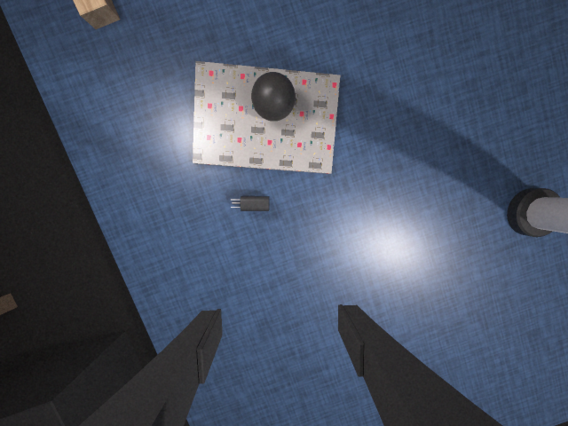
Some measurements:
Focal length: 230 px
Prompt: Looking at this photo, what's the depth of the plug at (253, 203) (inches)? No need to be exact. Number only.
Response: 14

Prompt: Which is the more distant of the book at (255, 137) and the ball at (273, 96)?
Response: book

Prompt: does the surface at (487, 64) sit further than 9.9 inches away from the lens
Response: Yes.

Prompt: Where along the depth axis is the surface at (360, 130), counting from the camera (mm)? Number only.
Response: 400

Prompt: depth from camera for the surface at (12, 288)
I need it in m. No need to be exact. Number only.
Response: 1.11

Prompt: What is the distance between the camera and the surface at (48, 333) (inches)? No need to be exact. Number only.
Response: 45

